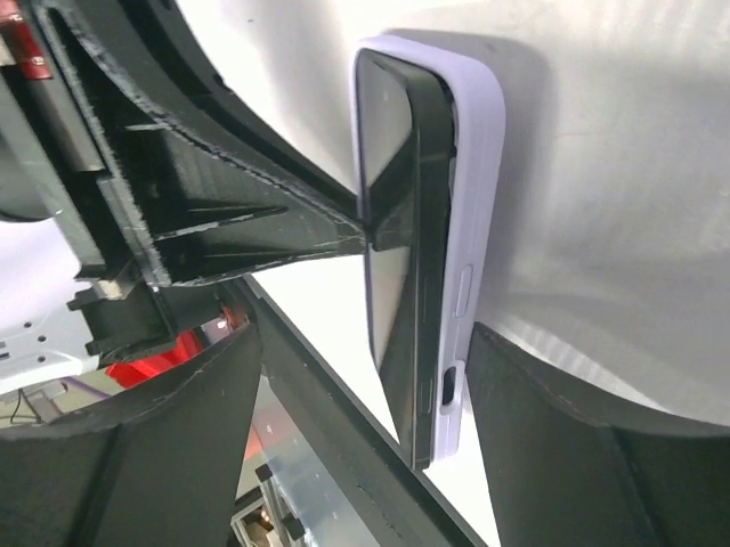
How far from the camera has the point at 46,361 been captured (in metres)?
0.39

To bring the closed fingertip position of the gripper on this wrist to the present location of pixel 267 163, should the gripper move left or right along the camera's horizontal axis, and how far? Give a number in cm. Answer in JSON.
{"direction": "left", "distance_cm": 3.3}

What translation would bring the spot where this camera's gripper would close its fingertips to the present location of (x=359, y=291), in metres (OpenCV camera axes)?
(-0.002, -0.011, 0.084)

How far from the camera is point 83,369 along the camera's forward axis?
420mm

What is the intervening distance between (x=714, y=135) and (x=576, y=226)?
0.04 meters

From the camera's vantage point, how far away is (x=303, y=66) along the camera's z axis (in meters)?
0.20

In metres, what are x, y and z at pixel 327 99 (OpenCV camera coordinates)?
(-0.016, -0.077, 0.191)

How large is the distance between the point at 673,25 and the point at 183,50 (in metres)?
0.14

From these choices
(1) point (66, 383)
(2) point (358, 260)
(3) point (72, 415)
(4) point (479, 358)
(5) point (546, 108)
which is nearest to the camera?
(3) point (72, 415)

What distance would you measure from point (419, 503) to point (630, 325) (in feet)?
0.69

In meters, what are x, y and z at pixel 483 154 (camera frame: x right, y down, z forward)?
(0.028, -0.030, 0.105)

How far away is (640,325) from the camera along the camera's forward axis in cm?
11.0

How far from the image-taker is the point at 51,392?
76.0 centimetres

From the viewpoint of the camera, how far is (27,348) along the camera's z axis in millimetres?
386

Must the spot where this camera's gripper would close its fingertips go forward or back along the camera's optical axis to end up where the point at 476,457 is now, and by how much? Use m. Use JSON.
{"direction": "forward", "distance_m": 0.050}

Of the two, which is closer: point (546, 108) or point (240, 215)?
point (546, 108)

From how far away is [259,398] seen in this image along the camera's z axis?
0.61 meters

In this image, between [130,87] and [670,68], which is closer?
[670,68]

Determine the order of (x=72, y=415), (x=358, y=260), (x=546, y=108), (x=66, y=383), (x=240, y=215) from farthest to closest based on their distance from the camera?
(x=66, y=383) → (x=358, y=260) → (x=240, y=215) → (x=546, y=108) → (x=72, y=415)

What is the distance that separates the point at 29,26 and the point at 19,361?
36.5 cm

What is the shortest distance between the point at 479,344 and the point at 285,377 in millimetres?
331

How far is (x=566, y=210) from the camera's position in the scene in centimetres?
11.5

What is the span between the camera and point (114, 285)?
0.520ft

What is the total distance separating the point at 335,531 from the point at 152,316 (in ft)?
1.06

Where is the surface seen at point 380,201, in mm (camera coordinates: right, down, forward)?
(5, -26, 146)

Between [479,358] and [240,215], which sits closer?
[479,358]

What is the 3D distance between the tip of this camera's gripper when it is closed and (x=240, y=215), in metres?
0.06
